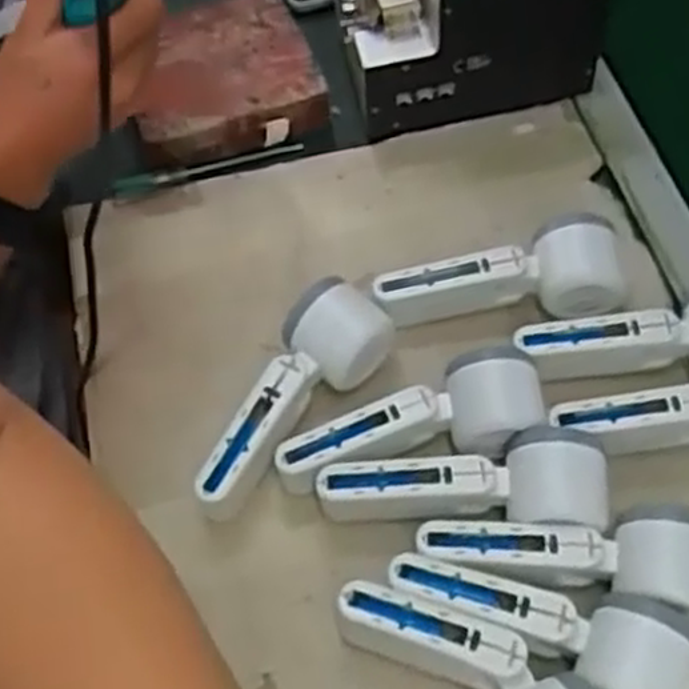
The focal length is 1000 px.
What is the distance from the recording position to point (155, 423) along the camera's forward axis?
0.665 metres

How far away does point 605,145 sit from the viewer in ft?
2.417

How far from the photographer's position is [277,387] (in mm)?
618

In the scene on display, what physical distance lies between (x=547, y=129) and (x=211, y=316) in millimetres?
292

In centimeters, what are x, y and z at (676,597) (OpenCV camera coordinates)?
(17.8, 13.5, 54.7)

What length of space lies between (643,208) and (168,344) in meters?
0.367

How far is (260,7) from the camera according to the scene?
0.759 metres

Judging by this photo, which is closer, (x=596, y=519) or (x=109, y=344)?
(x=596, y=519)

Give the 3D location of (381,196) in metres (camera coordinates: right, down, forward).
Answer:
(0.027, -0.108, 0.722)

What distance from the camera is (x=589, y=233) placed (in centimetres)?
65.6

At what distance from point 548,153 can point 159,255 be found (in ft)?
0.975

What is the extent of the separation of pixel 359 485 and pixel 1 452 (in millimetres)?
303

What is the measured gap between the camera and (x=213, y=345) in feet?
2.253

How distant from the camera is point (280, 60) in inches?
29.57

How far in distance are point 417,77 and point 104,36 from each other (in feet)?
0.848

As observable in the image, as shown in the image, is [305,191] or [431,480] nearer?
[431,480]

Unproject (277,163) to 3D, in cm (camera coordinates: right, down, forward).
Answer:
(-5.0, -13.7, 74.8)

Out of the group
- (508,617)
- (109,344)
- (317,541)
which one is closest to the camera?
(508,617)

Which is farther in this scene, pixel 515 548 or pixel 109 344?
pixel 109 344

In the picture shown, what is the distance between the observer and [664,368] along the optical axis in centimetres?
64.0

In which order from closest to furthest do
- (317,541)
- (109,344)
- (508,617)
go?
(508,617), (317,541), (109,344)

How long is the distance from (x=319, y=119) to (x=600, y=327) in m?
0.278

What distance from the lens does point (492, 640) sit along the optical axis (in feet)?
1.784
